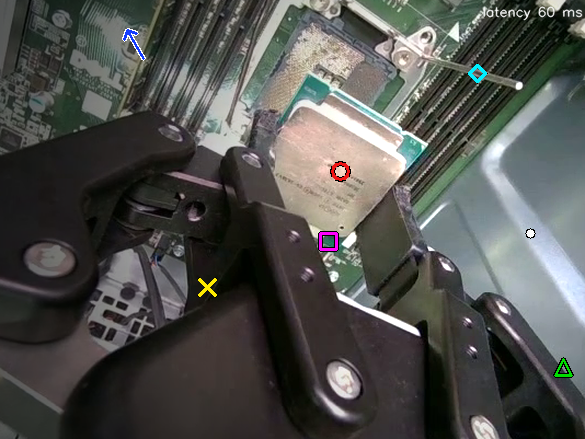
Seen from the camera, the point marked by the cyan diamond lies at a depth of sixteen centimetres.
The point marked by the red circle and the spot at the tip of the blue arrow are thirteen centimetres apart.
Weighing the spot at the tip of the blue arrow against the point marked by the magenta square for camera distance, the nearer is the point marked by the magenta square.
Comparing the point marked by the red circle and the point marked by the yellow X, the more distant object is the point marked by the red circle.
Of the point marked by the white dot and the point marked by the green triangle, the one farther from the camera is the point marked by the white dot.
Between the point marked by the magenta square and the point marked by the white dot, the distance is nine centimetres.
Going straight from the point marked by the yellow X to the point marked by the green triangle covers twelve centimetres.
